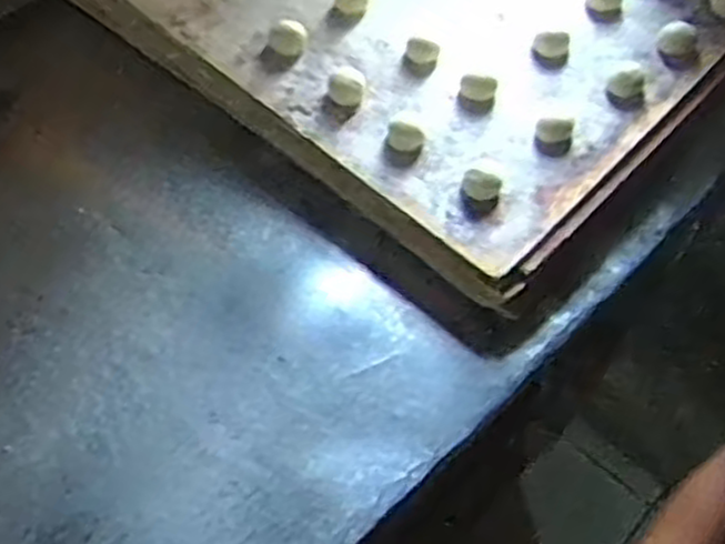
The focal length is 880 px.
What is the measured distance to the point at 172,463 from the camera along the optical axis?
63.8 centimetres

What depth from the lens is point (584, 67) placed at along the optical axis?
0.82 meters

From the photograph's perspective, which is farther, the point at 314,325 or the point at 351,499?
the point at 314,325

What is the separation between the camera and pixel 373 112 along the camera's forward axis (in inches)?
30.02

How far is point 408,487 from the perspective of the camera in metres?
0.65

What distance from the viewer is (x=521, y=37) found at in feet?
2.77

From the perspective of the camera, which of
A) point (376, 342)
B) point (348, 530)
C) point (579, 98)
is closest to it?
point (348, 530)

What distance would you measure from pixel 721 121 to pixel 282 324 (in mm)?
441

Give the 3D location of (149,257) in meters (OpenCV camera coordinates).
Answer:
(-0.181, -0.013, 0.738)

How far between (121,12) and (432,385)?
474 mm

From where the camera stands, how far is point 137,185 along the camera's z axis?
781 mm

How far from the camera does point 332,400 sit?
0.67m

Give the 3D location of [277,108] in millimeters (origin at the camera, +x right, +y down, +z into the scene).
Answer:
(-75, -144, 767)

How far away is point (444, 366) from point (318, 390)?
103mm

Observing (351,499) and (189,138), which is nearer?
(351,499)

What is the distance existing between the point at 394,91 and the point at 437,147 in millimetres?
69

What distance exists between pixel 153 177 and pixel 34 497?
0.994ft

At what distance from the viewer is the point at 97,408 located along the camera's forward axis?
654mm

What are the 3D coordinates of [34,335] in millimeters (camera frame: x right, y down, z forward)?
(-259, 51, 688)

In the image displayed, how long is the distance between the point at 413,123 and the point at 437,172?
0.05m

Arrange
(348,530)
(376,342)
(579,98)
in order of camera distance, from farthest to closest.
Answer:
1. (579,98)
2. (376,342)
3. (348,530)

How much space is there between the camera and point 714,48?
2.718ft

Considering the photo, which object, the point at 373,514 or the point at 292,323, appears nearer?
the point at 373,514
